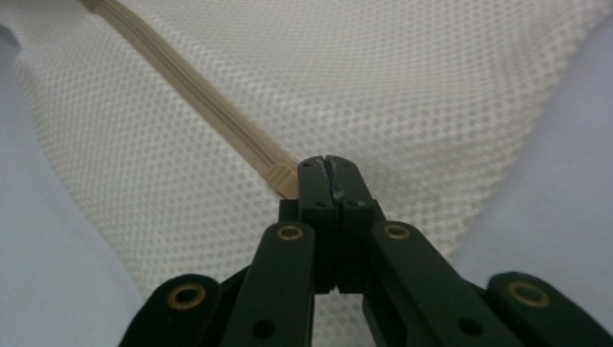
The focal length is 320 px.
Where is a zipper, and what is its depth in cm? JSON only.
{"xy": [195, 87], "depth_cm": 14.9}
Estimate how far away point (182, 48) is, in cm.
16.4
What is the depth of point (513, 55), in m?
0.13
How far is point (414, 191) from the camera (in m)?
0.10
